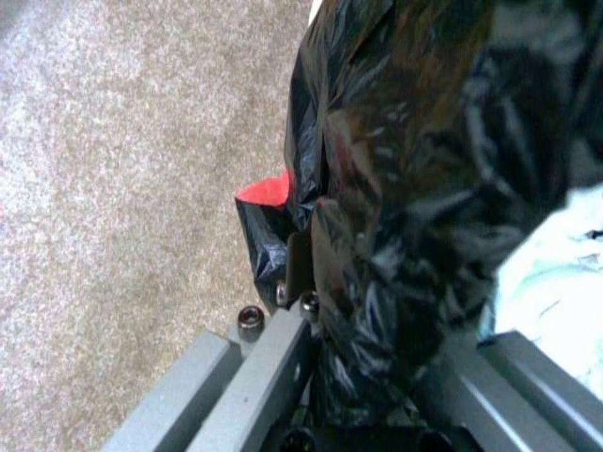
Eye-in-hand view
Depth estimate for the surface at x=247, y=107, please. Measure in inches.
13.8 in
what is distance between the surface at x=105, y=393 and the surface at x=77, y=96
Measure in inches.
9.8 in
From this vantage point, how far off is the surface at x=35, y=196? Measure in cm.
31.9 cm
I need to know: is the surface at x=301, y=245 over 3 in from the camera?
yes
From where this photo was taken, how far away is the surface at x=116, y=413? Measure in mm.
276 mm
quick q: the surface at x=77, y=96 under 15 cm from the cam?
no
